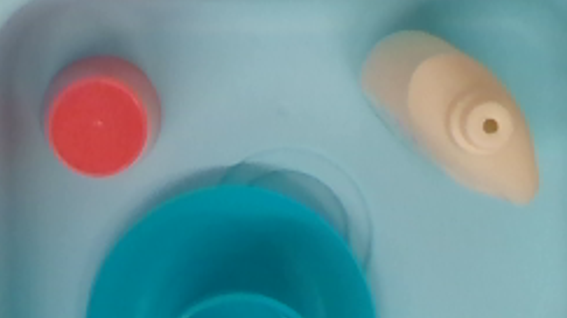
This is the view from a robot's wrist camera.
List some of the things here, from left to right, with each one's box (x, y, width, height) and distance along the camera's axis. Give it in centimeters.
- red bottle cap: [44, 56, 117, 122]; 43.5 cm
- beige toy bottle: [362, 30, 177, 173]; 40.7 cm

